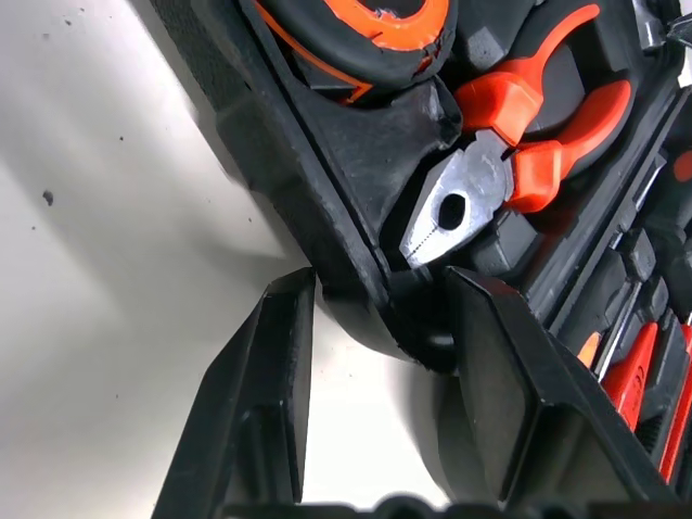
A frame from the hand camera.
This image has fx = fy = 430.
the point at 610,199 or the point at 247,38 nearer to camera the point at 247,38
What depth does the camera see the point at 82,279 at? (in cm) approx. 7.9 centimeters
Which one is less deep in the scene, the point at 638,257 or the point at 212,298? the point at 212,298
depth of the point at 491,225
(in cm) approx. 12.1 centimeters
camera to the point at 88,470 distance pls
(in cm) approx. 7.8 centimeters
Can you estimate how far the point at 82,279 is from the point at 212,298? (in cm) approx. 2.5 centimeters
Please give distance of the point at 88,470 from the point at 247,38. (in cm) approx. 8.5 centimeters
